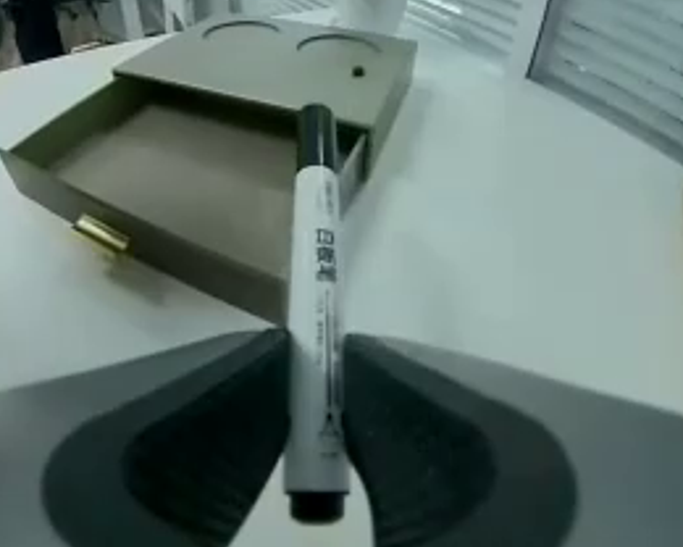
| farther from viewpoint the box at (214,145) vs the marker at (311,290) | box |
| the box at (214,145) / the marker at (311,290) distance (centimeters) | 21.9 |
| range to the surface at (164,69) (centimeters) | 28.4 |
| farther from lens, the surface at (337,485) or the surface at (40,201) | surface at (40,201) |
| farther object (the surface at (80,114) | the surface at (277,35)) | surface at (277,35) |
